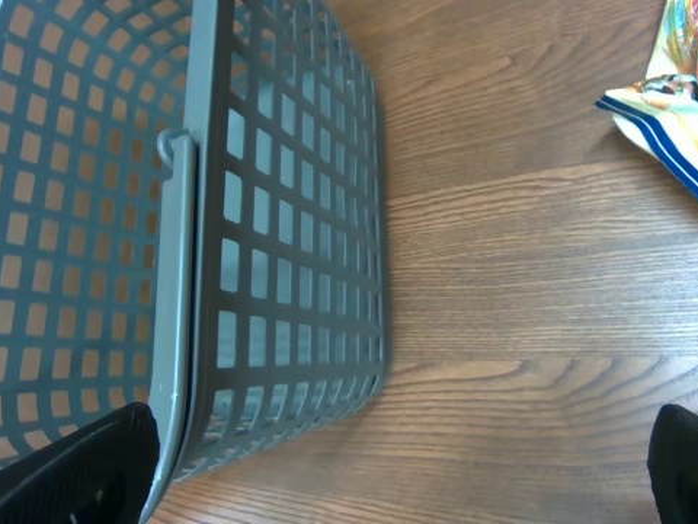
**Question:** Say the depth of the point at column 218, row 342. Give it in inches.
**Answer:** Depth: 8.8 in.

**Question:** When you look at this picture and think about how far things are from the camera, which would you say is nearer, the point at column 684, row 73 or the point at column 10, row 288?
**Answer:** That's the point at column 684, row 73.

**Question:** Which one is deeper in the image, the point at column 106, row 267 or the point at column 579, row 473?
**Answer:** My answer is the point at column 106, row 267.

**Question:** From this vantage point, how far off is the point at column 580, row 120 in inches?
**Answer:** About 15.3 in.

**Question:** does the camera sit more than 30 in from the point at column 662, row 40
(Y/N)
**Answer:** N.

